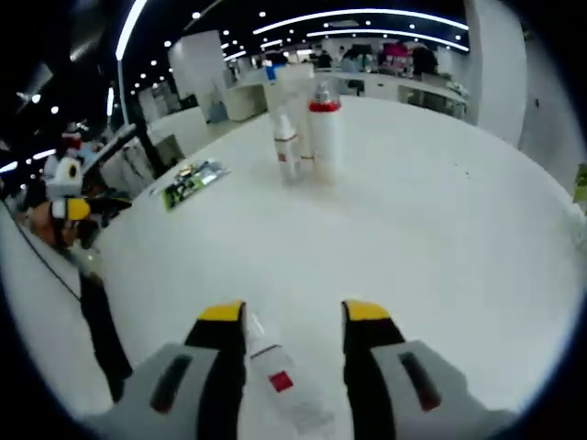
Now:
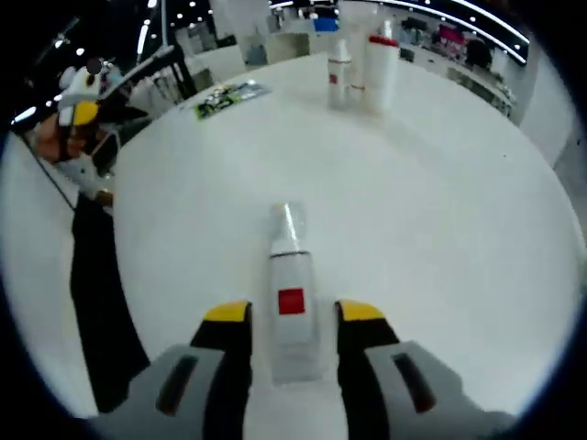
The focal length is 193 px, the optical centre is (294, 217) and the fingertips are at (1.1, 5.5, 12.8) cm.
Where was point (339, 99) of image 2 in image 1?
[291, 174]
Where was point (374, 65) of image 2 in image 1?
[319, 135]
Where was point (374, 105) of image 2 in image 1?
[325, 175]
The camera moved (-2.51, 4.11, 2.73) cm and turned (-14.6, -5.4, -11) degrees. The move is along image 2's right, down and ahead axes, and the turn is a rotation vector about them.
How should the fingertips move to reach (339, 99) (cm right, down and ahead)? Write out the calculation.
Match in image 1: (291, 174)
Lens distortion: too large to triangulate
Depth by eye ≈ 24.5 cm
Right of the camera ≈ 6.8 cm
Down from the camera ≈ -17.9 cm
From the fingertips = (right, down, depth) - fingertips = (6.8, -17.9, 24.5) - (1.1, 5.5, 12.8) = (5.7, -23.4, 11.7) cm
Would the fingertips close on that exact spot? no
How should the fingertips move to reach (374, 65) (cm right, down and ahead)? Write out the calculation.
Match in image 1: (319, 135)
Lens distortion: too large to triangulate
Depth by eye ≈ 17.2 cm
Right of the camera ≈ 10.2 cm
Down from the camera ≈ -19.5 cm
From the fingertips = (right, down, depth) - fingertips = (10.2, -19.5, 17.2) - (1.1, 5.5, 12.8) = (9.1, -25.0, 4.4) cm
Would the fingertips close on that exact spot? no
